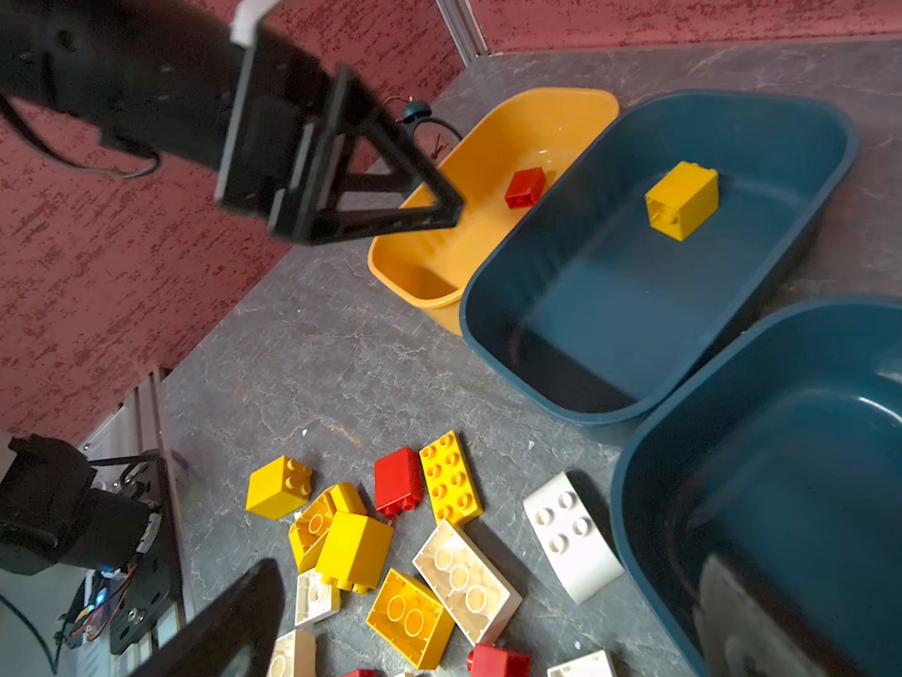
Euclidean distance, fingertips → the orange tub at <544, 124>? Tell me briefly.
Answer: 0.448 meters, roughly.
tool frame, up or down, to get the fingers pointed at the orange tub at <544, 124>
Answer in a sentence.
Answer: Move the gripper up.
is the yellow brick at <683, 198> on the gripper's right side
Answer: yes
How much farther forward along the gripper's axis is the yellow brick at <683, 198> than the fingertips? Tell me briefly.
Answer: Roughly 0.256 meters ahead of the tips.
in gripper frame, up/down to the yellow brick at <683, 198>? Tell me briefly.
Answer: 0.035 meters up relative to the gripper axis.
